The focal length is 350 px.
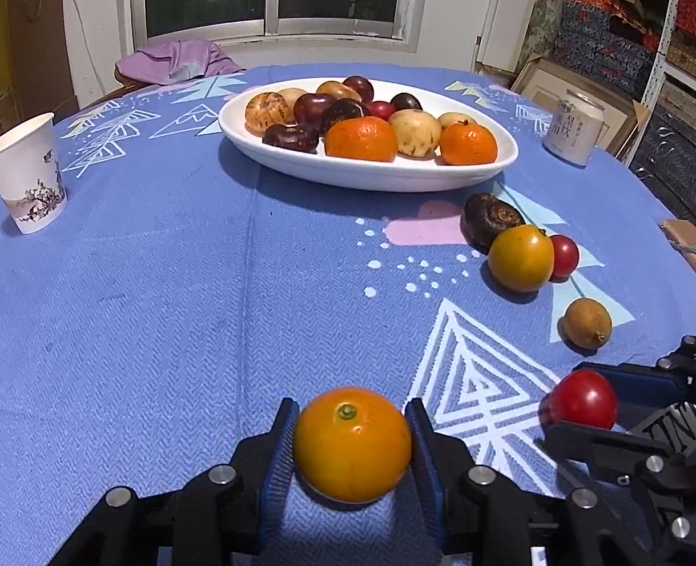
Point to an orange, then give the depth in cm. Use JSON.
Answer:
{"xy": [353, 446], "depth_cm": 8.7}

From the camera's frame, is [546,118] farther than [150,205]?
Yes

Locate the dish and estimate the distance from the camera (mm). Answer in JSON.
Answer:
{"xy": [299, 161], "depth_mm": 198}

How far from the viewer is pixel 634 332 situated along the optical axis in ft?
0.563

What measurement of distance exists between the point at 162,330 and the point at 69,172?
28.1 cm

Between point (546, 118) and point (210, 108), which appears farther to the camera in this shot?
point (546, 118)

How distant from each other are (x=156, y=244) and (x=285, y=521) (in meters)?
0.170

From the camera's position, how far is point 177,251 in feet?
0.612

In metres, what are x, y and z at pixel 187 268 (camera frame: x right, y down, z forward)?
(-0.087, -0.009, 0.177)

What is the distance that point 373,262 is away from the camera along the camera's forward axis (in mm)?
190

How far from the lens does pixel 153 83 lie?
83.9 cm

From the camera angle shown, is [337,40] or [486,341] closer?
[486,341]

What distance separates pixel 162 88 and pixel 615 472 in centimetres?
66.3

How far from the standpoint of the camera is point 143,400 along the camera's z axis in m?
0.122

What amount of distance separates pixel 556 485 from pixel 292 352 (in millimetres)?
128

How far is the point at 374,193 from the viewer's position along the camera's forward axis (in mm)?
242

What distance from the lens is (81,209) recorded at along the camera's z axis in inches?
8.62

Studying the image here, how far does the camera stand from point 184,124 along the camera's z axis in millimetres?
335

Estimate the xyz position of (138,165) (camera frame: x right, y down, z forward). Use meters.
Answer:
(-0.189, -0.112, 0.267)
